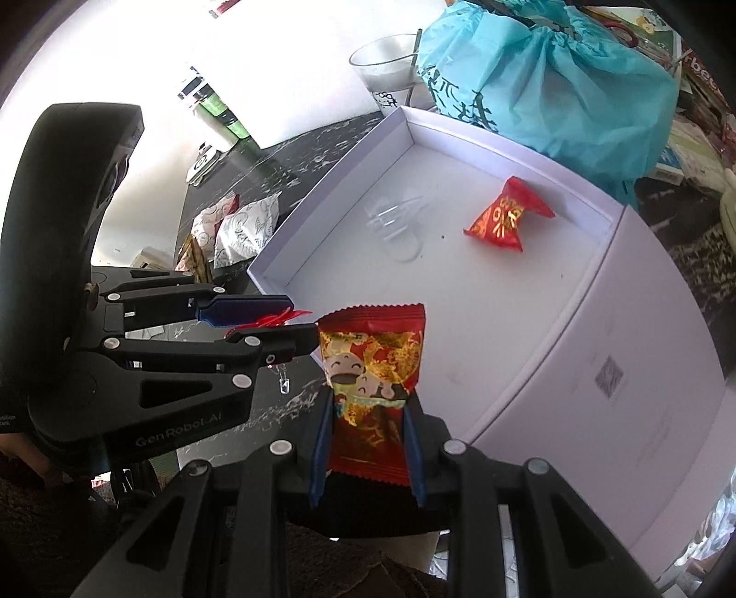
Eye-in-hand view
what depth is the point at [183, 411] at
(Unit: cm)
about 6.8 centimeters
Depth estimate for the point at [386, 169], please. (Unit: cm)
about 26.7 centimeters
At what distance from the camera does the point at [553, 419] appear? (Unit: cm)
about 12.2 centimeters
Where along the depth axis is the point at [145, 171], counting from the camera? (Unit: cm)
about 49.9 centimeters
